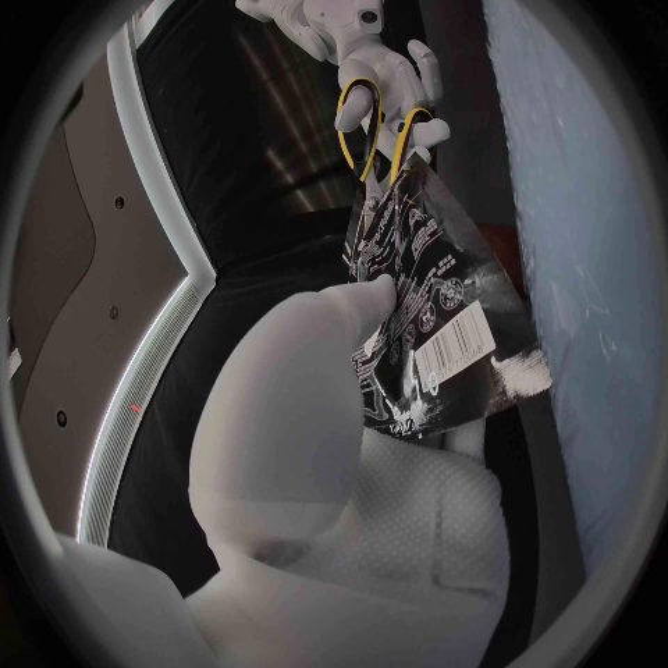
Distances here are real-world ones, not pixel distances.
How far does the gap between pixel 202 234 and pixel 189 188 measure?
0.279 meters

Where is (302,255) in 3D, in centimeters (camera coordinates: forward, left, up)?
(109.8, 20.0, 38.5)

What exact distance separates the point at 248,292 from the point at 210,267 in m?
0.413

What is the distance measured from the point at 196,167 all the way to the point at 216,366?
919mm

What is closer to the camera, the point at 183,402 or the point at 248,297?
the point at 183,402

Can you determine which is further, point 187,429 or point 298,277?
point 298,277

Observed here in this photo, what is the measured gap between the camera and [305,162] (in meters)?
0.794

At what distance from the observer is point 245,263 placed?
1.211 meters

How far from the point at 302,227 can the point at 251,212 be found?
323mm

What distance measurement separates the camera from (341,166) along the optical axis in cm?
80.4

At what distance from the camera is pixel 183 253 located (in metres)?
0.982

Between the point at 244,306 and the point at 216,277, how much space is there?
46.1 centimetres

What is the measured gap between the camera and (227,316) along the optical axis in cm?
104.8

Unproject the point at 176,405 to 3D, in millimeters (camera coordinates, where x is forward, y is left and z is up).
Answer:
(764, 848, -303)

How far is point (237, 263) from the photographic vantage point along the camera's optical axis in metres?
1.220

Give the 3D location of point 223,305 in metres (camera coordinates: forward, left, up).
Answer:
(1.136, 0.756, 0.157)

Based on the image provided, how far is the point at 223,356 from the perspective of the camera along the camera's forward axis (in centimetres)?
86.3

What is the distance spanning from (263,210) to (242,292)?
443 millimetres

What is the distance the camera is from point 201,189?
83.7cm

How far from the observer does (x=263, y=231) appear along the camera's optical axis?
1062mm
